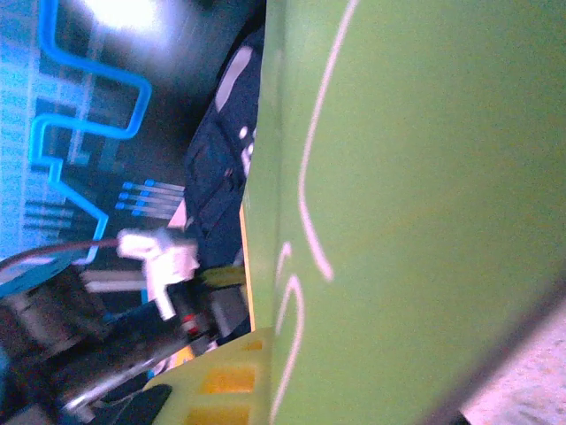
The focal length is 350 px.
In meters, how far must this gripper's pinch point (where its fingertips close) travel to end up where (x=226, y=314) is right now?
0.26

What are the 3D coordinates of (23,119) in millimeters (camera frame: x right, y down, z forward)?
(-406, -149, 533)

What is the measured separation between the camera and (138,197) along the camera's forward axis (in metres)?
0.76

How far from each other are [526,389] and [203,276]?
0.903ft

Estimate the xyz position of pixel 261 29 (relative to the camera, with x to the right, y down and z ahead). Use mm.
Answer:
(-33, -269, 496)

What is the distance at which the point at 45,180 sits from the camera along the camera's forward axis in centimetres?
64.5

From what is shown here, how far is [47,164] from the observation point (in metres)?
0.61

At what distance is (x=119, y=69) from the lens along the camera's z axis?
1.663ft

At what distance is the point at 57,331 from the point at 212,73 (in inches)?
16.91

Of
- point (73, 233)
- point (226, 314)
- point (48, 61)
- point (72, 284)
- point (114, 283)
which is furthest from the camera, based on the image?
point (114, 283)

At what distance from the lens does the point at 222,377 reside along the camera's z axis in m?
0.07

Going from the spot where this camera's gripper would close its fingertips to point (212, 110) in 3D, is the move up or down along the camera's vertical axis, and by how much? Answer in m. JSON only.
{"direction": "up", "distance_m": 0.206}

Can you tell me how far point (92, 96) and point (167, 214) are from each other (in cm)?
35.3

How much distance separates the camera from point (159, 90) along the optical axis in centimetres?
55.4

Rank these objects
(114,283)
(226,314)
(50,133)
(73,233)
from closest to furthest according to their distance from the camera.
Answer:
(226,314) → (50,133) → (73,233) → (114,283)

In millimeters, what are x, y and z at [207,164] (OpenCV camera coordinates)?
(-129, -86, 579)

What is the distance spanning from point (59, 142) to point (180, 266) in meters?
0.44

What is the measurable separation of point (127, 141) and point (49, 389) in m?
0.45

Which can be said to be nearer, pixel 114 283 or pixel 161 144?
pixel 161 144

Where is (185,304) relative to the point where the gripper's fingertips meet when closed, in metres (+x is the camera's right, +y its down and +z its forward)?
(-0.091, 0.045, 0.218)

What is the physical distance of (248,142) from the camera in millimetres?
483

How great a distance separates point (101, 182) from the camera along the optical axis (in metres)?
0.69

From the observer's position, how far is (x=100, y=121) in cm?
57.3

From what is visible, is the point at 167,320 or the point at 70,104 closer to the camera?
the point at 167,320

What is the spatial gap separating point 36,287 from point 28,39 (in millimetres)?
363

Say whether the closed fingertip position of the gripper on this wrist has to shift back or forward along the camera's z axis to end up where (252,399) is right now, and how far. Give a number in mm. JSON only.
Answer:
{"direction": "back", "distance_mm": 34}

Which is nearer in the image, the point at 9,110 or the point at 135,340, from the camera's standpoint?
the point at 135,340
